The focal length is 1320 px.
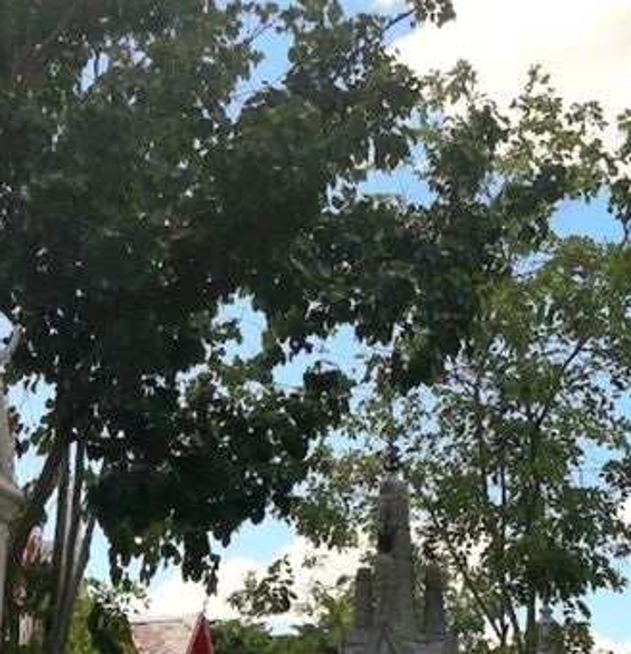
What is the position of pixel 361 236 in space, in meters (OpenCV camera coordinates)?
(0.43, -0.83, 12.31)

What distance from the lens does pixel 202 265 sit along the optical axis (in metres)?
11.8

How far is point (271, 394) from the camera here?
509 inches

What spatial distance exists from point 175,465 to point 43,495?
133cm

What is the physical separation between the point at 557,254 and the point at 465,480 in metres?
2.63

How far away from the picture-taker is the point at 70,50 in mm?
12531

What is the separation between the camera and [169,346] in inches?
456

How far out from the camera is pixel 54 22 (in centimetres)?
1199

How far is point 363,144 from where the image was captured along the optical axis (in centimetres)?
1201

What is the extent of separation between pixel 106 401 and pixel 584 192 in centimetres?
558

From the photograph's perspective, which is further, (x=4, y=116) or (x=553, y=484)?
(x=553, y=484)

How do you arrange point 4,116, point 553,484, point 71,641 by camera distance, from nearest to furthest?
1. point 4,116
2. point 553,484
3. point 71,641

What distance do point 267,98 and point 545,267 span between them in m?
3.69

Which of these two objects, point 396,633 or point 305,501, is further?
point 305,501

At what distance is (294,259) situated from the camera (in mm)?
11695

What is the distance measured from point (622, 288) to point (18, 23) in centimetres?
627

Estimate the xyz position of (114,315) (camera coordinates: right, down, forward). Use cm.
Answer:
(-177, -10, 1169)

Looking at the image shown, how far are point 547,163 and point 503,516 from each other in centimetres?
374

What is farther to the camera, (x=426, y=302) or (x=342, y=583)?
(x=342, y=583)

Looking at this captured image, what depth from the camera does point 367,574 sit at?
13.2m

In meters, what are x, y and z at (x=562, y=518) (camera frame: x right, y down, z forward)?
(2.56, 1.98, 13.44)

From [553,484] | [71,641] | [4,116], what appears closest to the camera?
[4,116]

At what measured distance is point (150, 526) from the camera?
40.1 ft
